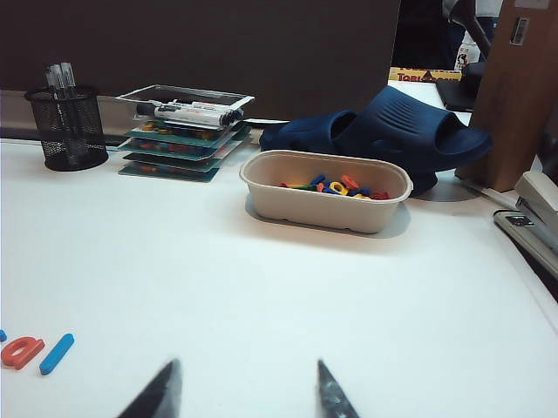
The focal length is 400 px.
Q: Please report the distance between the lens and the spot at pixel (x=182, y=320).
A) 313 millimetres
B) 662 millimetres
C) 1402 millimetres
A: A) 313 millimetres
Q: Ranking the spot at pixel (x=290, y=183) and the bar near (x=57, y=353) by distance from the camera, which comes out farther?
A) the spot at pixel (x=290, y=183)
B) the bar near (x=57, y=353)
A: A) the spot at pixel (x=290, y=183)
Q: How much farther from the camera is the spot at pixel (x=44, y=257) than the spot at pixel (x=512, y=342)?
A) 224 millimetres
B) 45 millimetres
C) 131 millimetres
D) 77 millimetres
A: D) 77 millimetres
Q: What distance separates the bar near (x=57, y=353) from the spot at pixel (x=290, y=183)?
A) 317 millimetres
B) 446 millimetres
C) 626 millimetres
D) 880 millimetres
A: A) 317 millimetres
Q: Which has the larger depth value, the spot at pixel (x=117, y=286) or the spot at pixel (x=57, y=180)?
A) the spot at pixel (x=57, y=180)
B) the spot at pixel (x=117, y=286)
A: A) the spot at pixel (x=57, y=180)
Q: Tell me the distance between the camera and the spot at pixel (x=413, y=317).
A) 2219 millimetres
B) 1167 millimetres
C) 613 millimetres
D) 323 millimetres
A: D) 323 millimetres
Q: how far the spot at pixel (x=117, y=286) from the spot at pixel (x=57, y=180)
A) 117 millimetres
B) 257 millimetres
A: B) 257 millimetres
